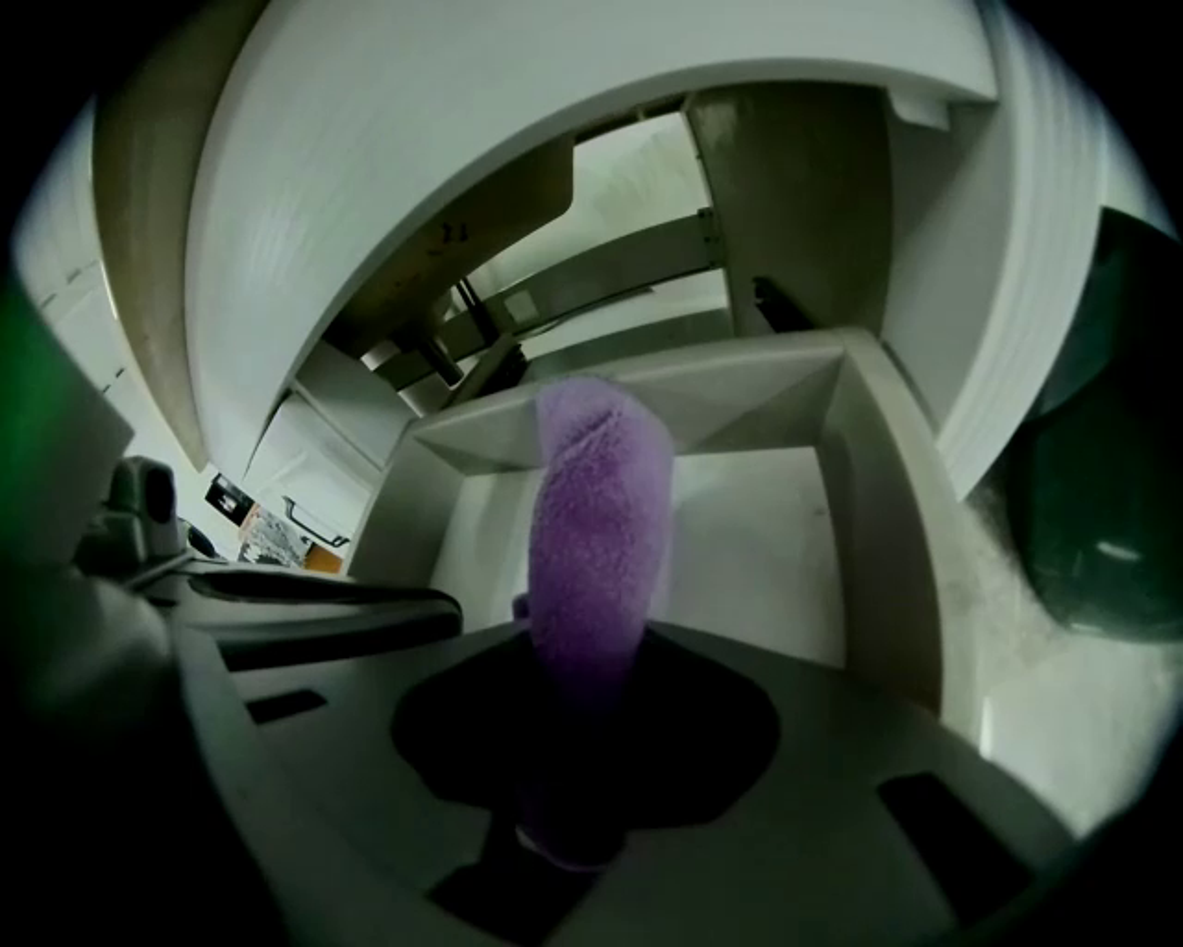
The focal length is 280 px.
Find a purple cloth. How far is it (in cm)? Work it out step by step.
Position in the image: (601, 511)
Edges: (531, 541), (664, 548)
Apparent size = sqrt((664 - 531)^2 + (548 - 541)^2) = 133 px
True size: about 3.8 cm
Depth = focal length * true size / apparent size = 280 * 3.8 / 133 = 8.0 cm
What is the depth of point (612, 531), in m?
0.074
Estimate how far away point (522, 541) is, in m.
0.152
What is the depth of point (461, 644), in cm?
6.8
